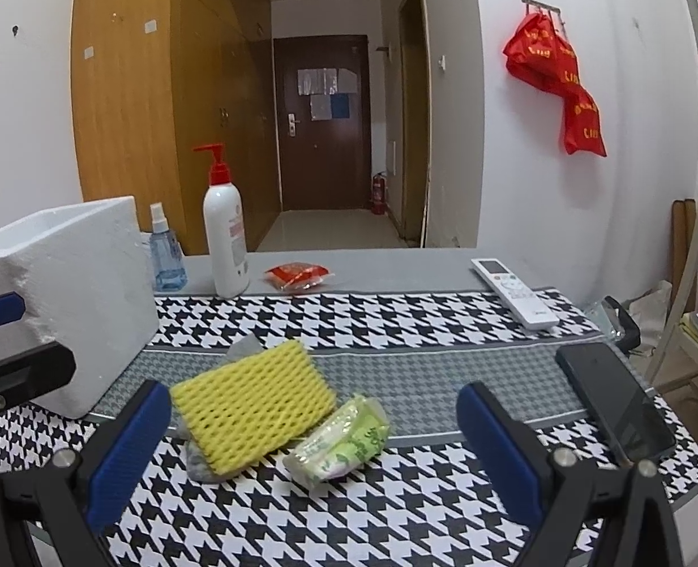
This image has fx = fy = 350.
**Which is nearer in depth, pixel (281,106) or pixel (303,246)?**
pixel (303,246)

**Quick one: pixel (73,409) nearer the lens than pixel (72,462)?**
no

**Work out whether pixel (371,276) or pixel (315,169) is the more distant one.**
pixel (315,169)

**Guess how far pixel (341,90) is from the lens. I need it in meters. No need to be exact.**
3.4

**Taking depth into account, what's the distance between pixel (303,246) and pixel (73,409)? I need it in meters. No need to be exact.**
2.7

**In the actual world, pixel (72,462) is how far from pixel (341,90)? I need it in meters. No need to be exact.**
4.0

